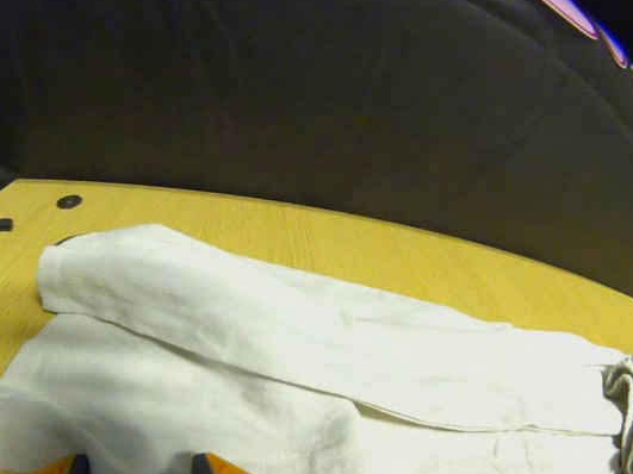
(1) Tell me the distance between the white trousers at (x=286, y=392) and the spot at pixel (x=111, y=282). Report lengths in millimeters.
Solution: 106 mm
(2) Is the spot at pixel (x=203, y=69) at less than 580 mm from the camera? (yes/no)
Solution: Yes
(3) Could you estimate how far the spot at pixel (x=367, y=298) is from the camera? Report lengths in millimeters.
Solution: 256 mm
(4) How far back from the lens is the white trousers at (x=286, y=392)? Report lengths in millimeters.
Solution: 158 mm
(5) Need depth of the spot at pixel (x=123, y=341) from the camera. Report lengths in millimeters.
Solution: 160 mm
